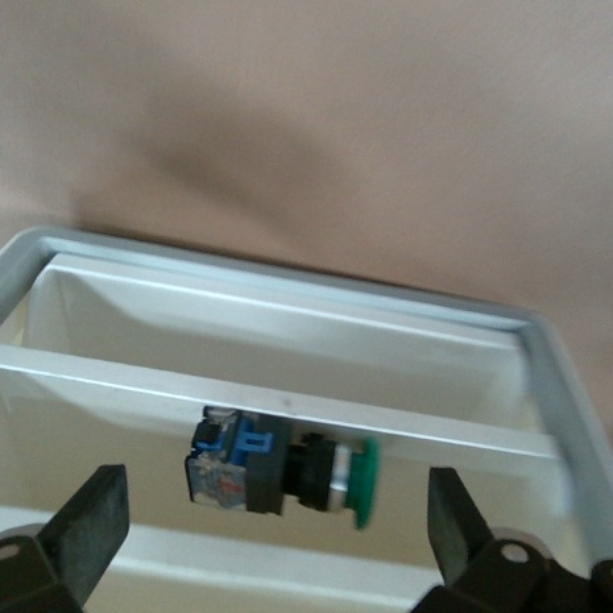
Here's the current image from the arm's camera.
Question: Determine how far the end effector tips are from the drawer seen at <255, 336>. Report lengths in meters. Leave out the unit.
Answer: 0.125

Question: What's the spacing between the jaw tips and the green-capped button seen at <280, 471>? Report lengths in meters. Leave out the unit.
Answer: 0.040

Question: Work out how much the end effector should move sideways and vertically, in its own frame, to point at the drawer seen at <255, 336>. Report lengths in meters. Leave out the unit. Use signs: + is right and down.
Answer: (-0.020, -0.033)

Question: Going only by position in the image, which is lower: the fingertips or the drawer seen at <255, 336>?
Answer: the fingertips

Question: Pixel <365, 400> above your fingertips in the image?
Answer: yes

